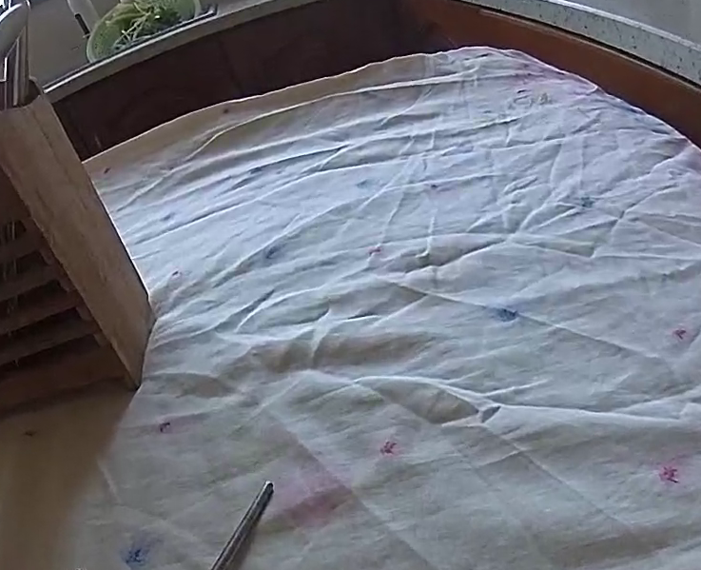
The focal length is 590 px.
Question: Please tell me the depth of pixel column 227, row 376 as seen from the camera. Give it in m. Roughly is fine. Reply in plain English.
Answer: Pixel column 227, row 376 lies at roughly 0.24 meters from the camera.

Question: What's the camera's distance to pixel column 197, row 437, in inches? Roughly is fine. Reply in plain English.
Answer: The estimated depth of pixel column 197, row 437 from the camera is 8 inches.

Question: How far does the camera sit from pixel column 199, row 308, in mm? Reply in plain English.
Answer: Relative to the camera, pixel column 199, row 308 sits at a depth of 289 millimeters.

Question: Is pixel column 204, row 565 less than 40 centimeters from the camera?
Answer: yes

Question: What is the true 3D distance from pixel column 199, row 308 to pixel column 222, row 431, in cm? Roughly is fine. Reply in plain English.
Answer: The direct distance between pixel column 199, row 308 and pixel column 222, row 431 works out to 9 centimeters.

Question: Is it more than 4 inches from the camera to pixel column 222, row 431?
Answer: yes

